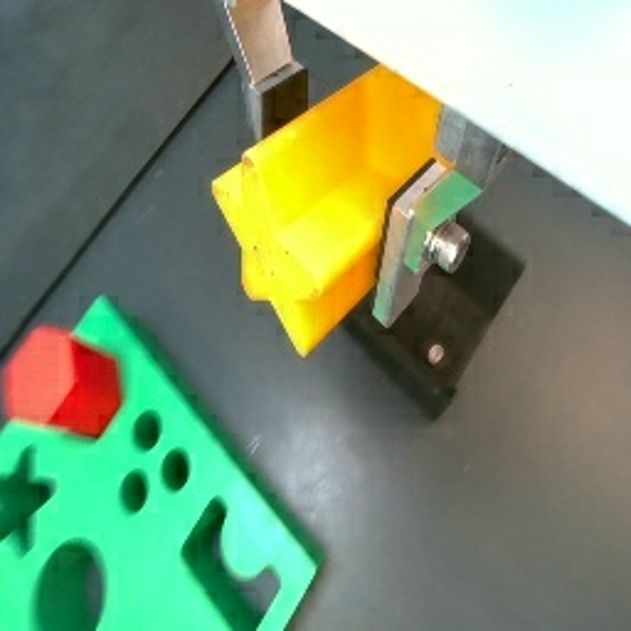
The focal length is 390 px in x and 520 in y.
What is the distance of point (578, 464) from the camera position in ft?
0.90

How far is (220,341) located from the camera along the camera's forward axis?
338 millimetres

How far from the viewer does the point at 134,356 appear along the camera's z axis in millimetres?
292

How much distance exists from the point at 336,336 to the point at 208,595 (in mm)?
170

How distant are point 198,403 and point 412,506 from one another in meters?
0.18

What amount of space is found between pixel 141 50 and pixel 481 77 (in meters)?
0.39

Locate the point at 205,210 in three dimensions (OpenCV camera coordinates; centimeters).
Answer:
(-9.9, -7.8, 37.4)

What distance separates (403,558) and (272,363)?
15.0 centimetres

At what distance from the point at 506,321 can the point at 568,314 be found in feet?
0.15

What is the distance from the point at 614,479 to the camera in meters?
0.27

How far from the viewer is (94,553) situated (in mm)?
301

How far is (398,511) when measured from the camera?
285 millimetres

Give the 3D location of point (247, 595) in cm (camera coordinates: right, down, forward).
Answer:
(-4.4, 15.3, 28.2)

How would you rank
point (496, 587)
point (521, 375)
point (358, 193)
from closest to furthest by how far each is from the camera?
point (358, 193) < point (496, 587) < point (521, 375)

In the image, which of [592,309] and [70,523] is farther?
[592,309]

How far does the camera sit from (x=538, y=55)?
0.202 ft

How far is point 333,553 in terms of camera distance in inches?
11.19

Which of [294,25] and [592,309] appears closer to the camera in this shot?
[592,309]

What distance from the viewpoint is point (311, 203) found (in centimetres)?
12.7

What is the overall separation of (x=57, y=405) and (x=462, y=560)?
0.28m

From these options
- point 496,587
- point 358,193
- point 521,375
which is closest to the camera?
point 358,193

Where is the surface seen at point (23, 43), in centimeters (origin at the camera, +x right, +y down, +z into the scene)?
(-24.3, -17.6, 32.7)

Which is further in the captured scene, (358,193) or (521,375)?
(521,375)
